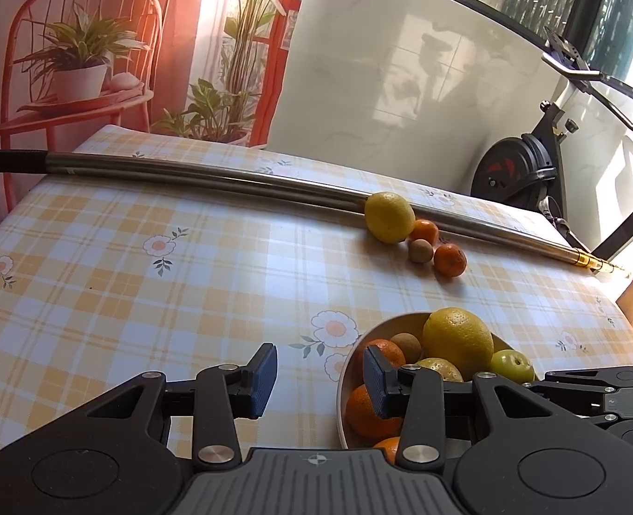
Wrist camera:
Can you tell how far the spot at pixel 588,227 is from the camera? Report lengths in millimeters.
about 1029 millimeters
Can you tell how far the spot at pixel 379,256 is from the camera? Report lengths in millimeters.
about 353 millimeters
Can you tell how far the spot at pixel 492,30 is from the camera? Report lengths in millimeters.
about 1105 millimeters
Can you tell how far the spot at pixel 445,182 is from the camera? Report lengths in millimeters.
about 1574 millimeters
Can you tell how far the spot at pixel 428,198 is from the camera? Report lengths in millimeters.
about 512 millimeters
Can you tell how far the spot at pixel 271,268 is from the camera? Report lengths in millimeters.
about 300 millimeters
